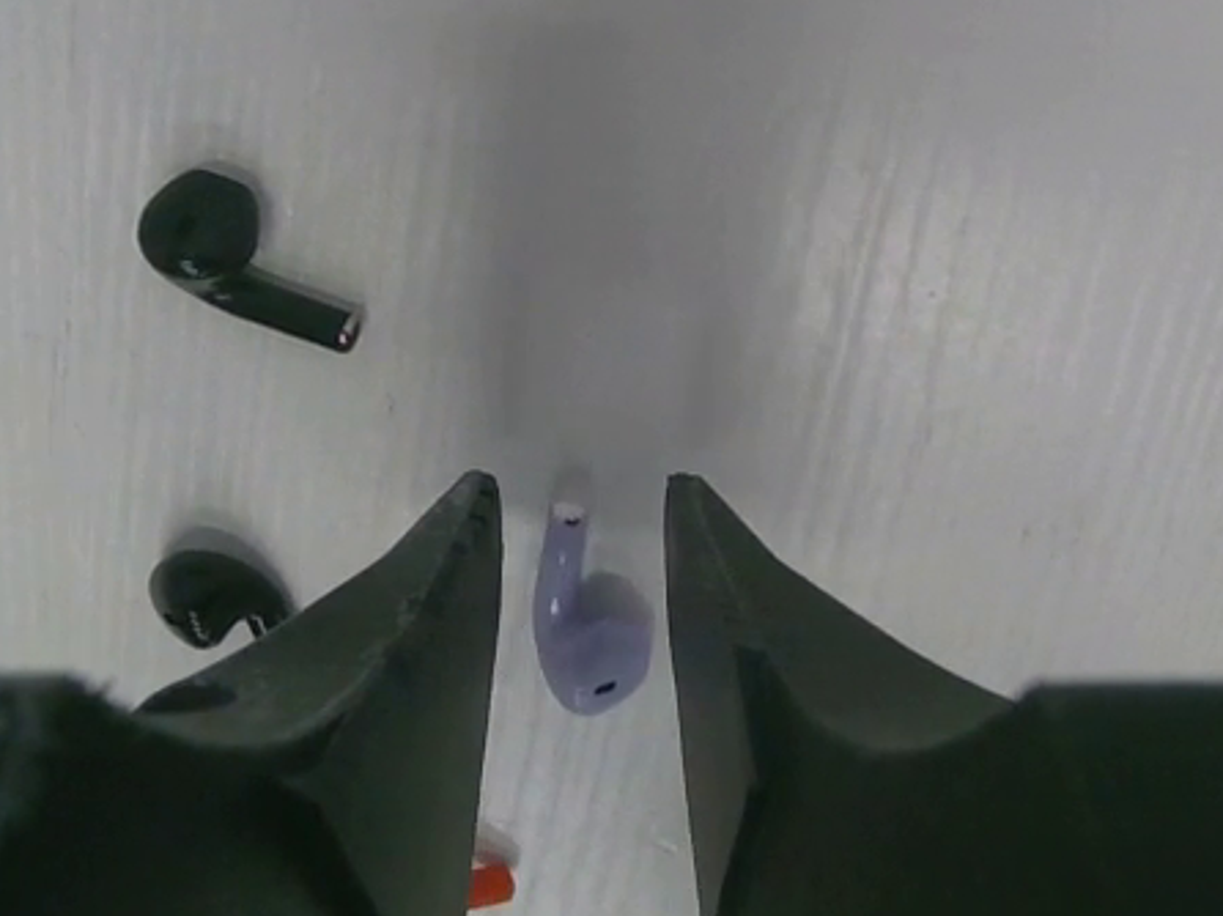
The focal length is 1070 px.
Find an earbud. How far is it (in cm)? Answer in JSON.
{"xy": [593, 621], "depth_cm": 16.7}
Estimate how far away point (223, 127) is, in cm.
14.7
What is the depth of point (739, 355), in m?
0.15
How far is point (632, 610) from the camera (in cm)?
16.6
